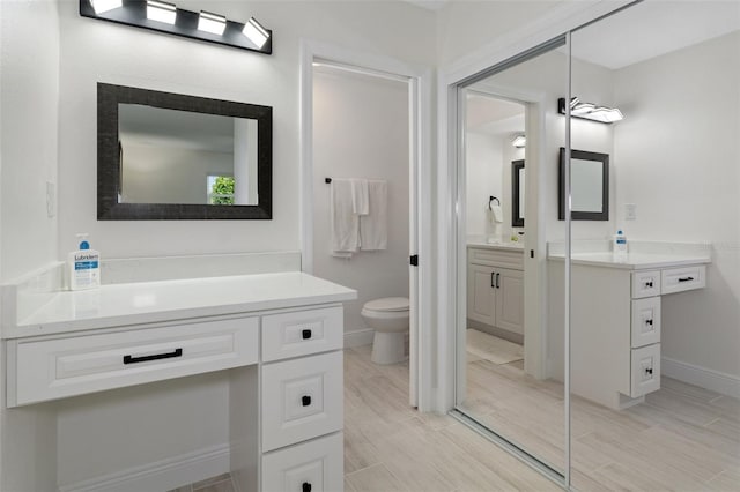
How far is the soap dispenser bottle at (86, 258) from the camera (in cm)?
146.7
